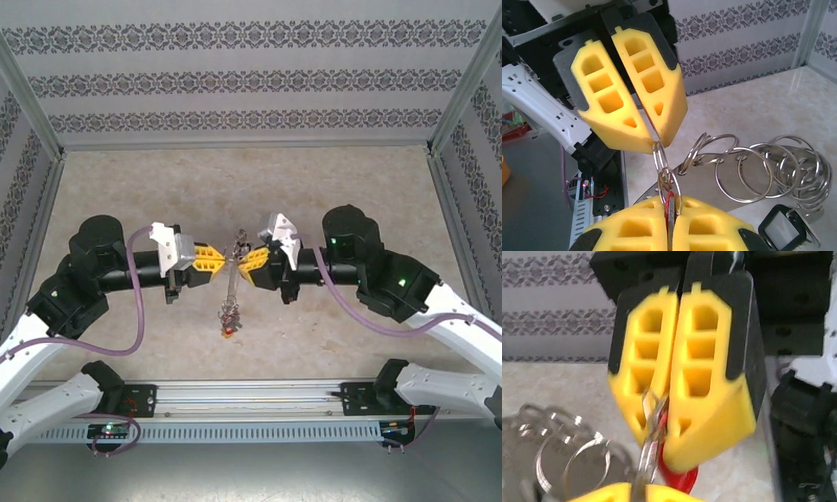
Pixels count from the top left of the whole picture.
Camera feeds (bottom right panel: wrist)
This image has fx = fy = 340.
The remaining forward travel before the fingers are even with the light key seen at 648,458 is 2.0 centimetres.
